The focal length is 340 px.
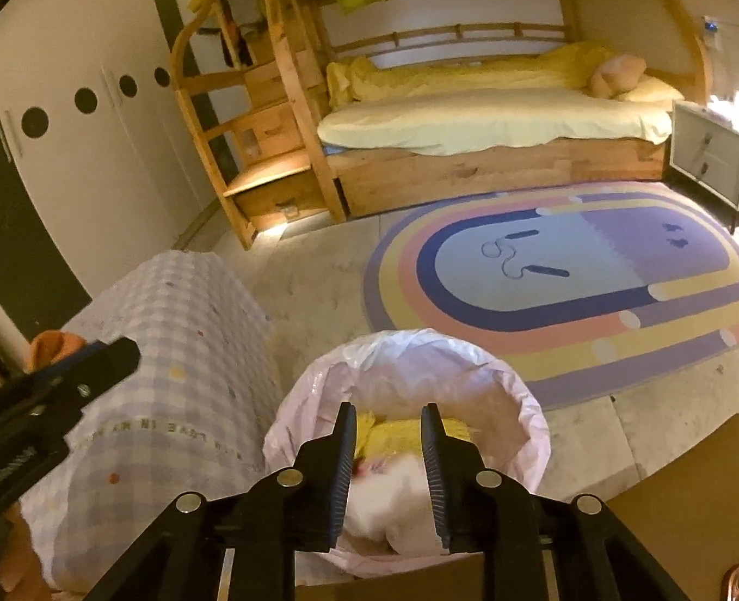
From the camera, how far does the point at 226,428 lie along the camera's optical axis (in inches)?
10.55

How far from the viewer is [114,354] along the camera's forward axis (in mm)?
119

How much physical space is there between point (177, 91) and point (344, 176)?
0.785m

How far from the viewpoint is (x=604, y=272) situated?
0.736m

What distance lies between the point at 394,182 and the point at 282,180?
48.7cm

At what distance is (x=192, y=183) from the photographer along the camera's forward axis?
1939 millimetres

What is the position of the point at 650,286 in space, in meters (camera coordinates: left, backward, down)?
(-0.729, -0.652, -0.060)

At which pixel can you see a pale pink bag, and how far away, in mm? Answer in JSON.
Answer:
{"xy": [519, 414], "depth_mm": 267}

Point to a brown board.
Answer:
[682,533]

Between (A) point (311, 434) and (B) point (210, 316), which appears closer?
(A) point (311, 434)

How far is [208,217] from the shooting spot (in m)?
2.076

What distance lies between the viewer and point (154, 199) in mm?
1571

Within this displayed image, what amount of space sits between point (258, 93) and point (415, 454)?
6.429 feet

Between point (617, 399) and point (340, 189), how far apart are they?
45.63 inches

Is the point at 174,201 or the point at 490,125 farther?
the point at 174,201

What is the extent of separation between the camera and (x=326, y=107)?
5.072ft

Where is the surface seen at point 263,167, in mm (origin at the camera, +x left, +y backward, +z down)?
(485, -1395, -612)

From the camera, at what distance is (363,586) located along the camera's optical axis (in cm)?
17.3

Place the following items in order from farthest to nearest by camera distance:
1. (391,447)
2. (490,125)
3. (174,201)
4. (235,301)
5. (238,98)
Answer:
(238,98) → (174,201) → (490,125) → (235,301) → (391,447)
